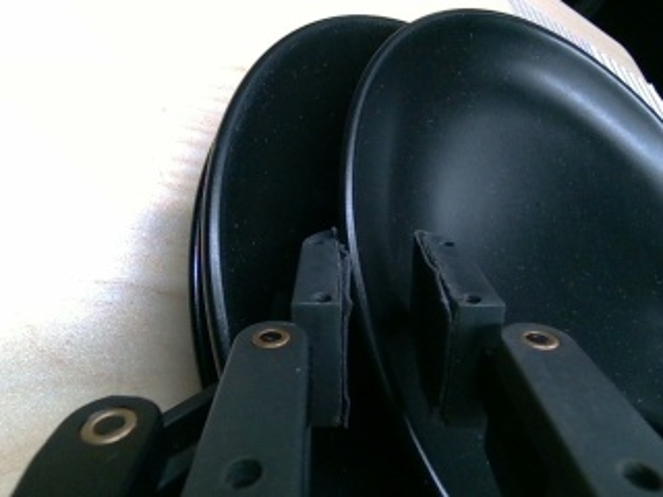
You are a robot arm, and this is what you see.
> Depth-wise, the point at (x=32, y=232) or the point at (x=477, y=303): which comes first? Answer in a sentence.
Of the point at (x=32, y=232) and the point at (x=477, y=303), the camera is closer to the point at (x=477, y=303).
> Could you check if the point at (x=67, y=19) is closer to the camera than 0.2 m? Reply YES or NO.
YES.
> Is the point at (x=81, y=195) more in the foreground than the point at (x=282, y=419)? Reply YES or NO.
NO.
